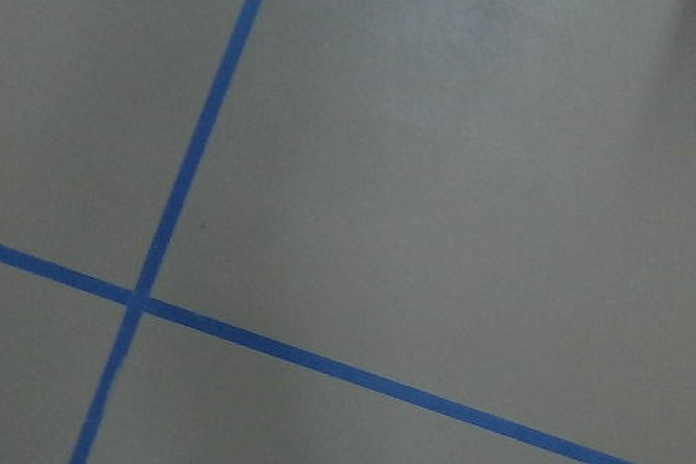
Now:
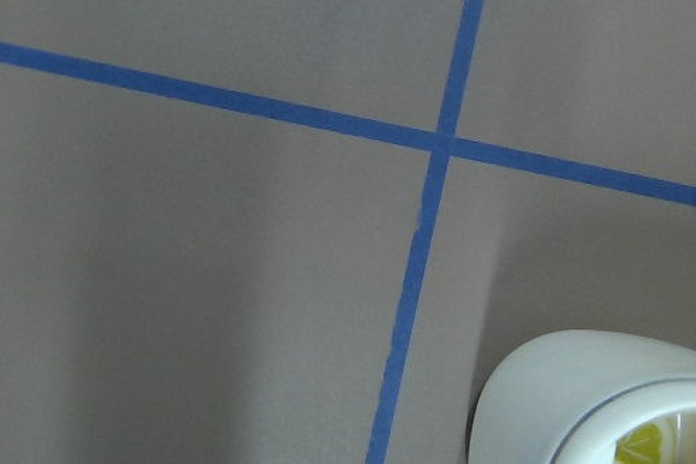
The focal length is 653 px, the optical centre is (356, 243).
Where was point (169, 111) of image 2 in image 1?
[514, 440]
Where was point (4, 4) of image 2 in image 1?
[401, 344]
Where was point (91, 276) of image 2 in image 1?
out of view
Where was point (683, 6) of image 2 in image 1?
out of view
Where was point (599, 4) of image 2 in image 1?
out of view
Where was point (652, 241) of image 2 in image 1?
out of view
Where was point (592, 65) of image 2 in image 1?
out of view
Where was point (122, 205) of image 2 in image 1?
out of view
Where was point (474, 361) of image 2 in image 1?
out of view
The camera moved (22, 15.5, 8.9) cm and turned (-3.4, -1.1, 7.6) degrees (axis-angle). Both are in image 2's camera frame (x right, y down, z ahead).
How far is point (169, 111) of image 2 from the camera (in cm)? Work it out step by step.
Same point in image 1: (514, 440)
Lens distortion: small
Corrected for the turn = (514, 440) rotated by (3.4, 1.1, -7.6) degrees = (547, 376)
Shift in x = 547 - 169 = 378 px
Pixels from centre = 547 - 356 = 191 px
Depth = (focal length * move right - pixels from centre * move ahead) / shift = (653 * 22 - 191 * 8.9) / 378 = (14366 - 1699.9) / 378 = 12666.1 / 378 = 33.5 cm
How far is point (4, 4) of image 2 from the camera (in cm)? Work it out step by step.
Same point in image 1: (401, 344)
Lens distortion: small
Corrected for the turn = (401, 344) rotated by (3.4, 1.1, -7.6) degrees = (424, 297)
Shift in x = 424 - 4 = 420 px
Pixels from centre = 424 - 356 = 68 px
Depth = (focal length * move right - pixels from centre * move ahead) / shift = (653 * 22 - 68 * 8.9) / 420 = (14366 - 605.2) / 420 = 13760.8 / 420 = 32.8 cm
